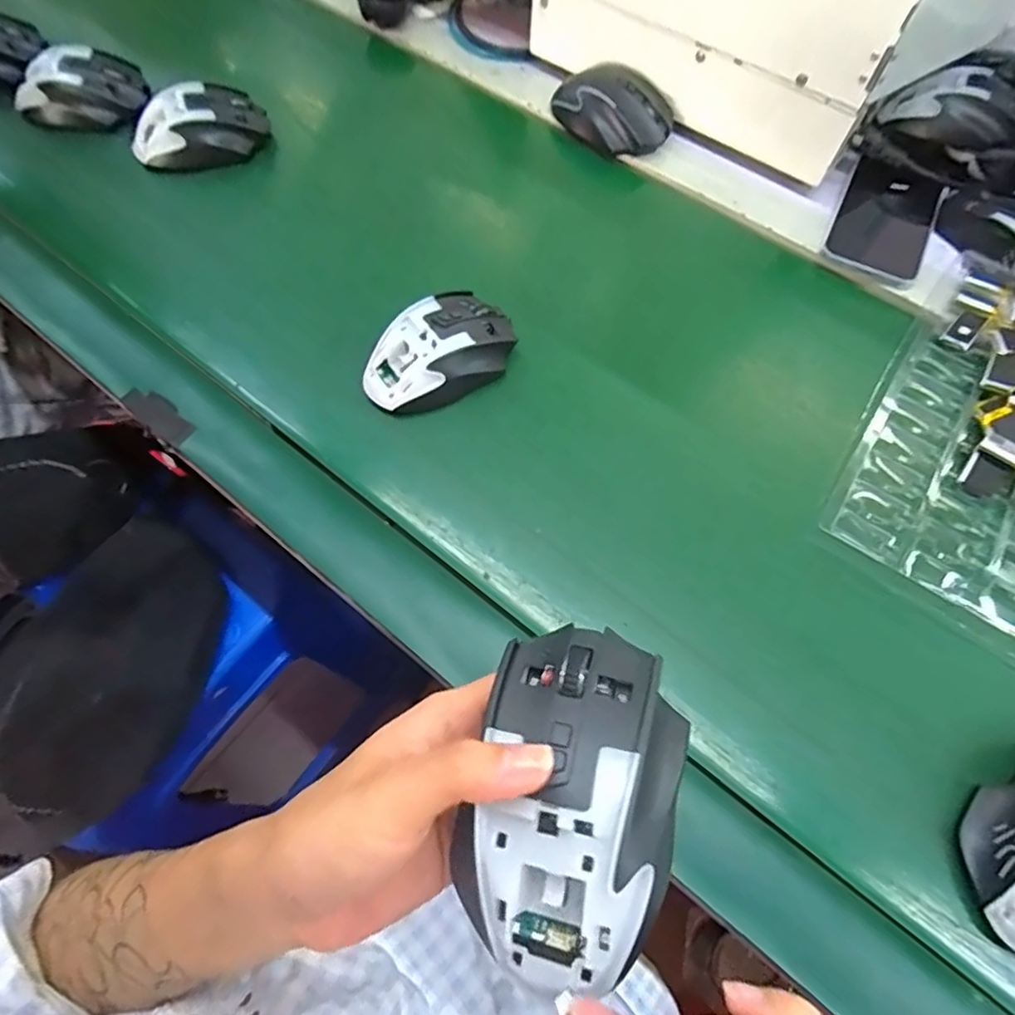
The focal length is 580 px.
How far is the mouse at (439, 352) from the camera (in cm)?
41.8
